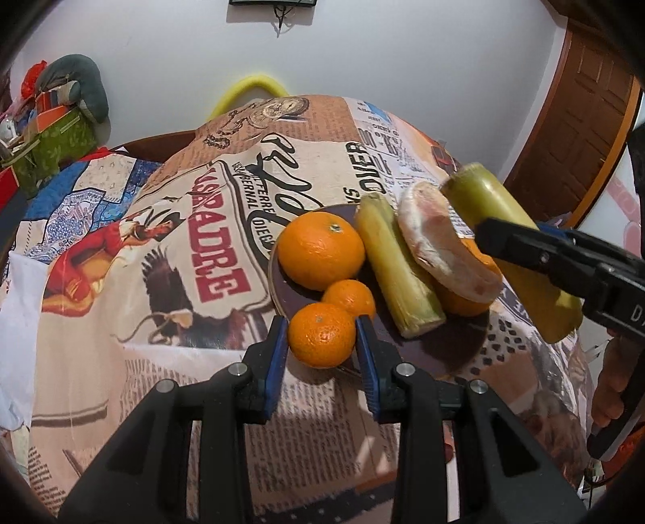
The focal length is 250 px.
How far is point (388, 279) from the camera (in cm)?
16.5
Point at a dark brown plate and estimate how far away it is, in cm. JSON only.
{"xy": [448, 346], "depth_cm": 16.2}
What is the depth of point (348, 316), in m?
0.119
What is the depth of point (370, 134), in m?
0.436
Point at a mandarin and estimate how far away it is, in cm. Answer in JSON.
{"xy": [321, 250], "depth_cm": 16.3}
